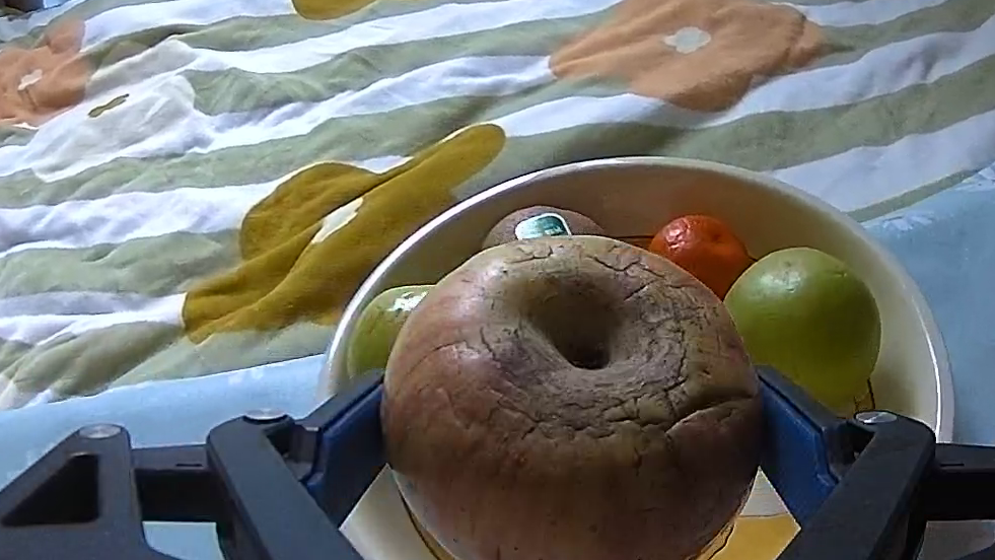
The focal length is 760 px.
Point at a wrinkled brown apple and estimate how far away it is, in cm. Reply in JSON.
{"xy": [569, 407], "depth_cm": 10.9}
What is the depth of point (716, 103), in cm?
69.8
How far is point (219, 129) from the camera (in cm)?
77.8
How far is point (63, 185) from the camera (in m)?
0.729
